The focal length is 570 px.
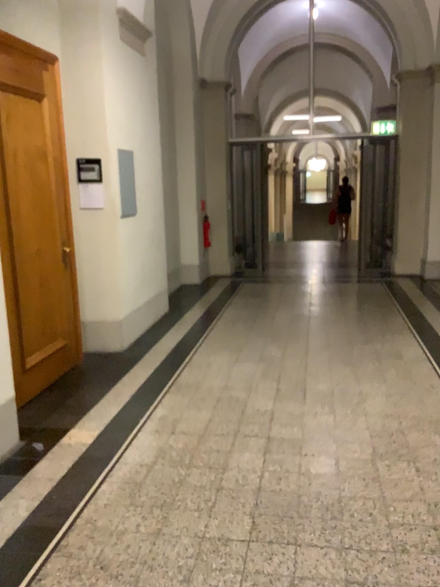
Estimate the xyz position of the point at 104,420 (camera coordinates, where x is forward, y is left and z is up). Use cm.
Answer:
(370, 75, -83)

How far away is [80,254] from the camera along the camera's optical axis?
498 cm

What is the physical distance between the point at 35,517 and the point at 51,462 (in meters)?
0.54

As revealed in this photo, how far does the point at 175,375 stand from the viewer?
14.8 ft

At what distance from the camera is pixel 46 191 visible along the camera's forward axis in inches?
169

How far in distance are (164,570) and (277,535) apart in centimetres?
51

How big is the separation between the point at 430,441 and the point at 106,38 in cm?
408

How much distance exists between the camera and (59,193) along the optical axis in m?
4.61

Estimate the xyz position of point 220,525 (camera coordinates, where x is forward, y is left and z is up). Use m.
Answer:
(2.53, 0.00, -1.04)

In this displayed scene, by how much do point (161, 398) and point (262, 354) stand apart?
1257mm

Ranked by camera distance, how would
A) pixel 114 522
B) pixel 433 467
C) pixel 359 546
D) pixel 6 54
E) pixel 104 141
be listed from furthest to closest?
pixel 104 141 → pixel 6 54 → pixel 433 467 → pixel 114 522 → pixel 359 546

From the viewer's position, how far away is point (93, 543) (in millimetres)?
2437

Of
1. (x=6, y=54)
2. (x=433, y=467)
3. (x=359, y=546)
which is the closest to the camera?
(x=359, y=546)

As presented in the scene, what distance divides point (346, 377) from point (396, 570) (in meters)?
2.18

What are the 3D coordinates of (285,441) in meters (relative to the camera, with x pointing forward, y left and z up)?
(3.31, -0.39, -0.87)

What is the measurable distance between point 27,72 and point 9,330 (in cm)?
194

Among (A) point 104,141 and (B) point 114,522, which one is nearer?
(B) point 114,522

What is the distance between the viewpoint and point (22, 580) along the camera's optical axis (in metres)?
2.21

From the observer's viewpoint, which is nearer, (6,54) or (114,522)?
(114,522)

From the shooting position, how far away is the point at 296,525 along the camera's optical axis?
252 centimetres

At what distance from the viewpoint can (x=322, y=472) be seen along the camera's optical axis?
116 inches

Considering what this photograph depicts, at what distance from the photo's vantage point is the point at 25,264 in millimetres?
3978

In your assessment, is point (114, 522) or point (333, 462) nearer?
point (114, 522)
